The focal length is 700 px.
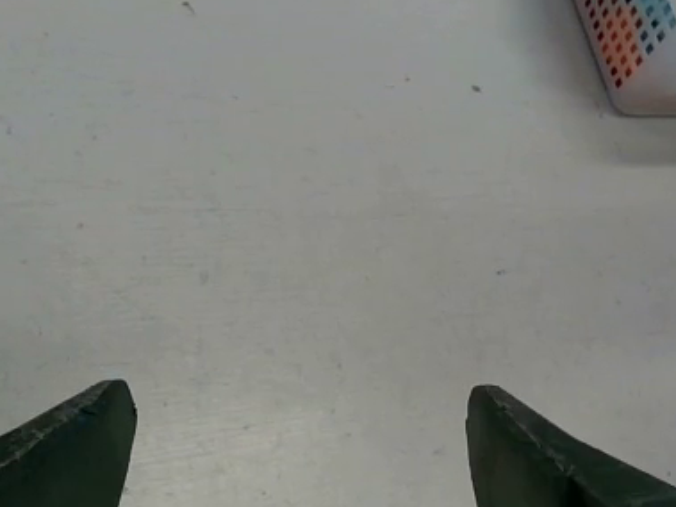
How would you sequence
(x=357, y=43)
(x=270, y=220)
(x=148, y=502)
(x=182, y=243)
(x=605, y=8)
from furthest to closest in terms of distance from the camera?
(x=605, y=8)
(x=357, y=43)
(x=270, y=220)
(x=182, y=243)
(x=148, y=502)

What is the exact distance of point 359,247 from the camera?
0.43 m

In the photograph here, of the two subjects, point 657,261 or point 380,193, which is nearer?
point 380,193

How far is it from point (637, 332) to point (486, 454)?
0.40 meters

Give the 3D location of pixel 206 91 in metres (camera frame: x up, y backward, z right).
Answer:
(0.096, -0.428, -0.079)

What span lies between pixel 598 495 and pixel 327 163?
0.37 metres

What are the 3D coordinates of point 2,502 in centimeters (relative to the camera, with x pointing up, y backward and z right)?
(-3.3, -8.9, -4.4)

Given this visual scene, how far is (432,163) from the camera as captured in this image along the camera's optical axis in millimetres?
473

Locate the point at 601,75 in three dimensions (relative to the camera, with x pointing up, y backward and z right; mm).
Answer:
(140, -574, 210)

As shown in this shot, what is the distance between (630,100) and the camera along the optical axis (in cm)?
54.4

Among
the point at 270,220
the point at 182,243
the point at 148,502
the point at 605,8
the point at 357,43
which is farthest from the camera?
the point at 605,8

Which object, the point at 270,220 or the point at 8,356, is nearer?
the point at 8,356

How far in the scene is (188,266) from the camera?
0.38 meters

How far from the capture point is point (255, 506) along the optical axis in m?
0.34

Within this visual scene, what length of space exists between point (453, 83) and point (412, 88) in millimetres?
36

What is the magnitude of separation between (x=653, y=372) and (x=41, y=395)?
15.31 inches

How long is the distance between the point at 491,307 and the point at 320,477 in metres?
0.16

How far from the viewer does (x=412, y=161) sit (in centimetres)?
46.8

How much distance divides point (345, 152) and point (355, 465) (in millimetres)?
194

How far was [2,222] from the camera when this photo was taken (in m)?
0.35

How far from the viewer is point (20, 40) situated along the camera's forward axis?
0.40 m

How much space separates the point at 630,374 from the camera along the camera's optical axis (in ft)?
1.54

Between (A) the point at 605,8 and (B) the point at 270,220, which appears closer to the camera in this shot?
(B) the point at 270,220
